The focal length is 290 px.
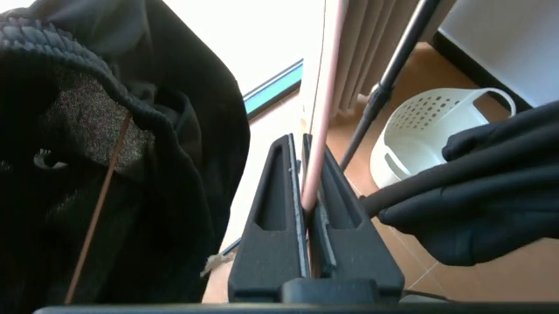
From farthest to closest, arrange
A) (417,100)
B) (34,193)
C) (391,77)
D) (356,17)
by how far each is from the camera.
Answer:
(417,100), (356,17), (391,77), (34,193)

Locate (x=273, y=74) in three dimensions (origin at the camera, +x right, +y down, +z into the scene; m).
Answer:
(-0.006, -0.392, 1.369)

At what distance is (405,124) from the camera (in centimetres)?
123.0

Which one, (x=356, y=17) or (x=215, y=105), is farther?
(x=356, y=17)

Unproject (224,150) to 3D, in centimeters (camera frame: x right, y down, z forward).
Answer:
(-8.0, -1.0, 46.2)

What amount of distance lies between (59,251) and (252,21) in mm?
991

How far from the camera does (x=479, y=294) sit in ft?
3.54

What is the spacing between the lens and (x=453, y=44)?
4.546ft

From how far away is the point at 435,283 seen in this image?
110.0 cm

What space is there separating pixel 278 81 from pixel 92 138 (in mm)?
1174

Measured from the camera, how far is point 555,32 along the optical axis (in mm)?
1042

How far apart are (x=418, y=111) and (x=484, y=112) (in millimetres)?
460

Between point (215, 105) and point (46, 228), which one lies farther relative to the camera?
point (215, 105)

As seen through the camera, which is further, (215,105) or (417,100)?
(417,100)

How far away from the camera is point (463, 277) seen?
3.612 ft

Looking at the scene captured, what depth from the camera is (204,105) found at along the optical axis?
15.49 inches

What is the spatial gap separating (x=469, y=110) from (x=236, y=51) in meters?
0.90

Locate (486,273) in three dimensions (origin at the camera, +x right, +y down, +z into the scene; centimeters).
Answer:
(82.3, 45.6, 110.2)

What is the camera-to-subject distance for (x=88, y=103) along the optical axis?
24.3 centimetres

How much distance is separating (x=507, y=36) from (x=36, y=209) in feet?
5.22

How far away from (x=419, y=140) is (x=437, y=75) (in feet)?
1.38

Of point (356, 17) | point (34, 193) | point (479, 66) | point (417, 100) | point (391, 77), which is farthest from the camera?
point (479, 66)

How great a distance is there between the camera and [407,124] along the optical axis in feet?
4.02
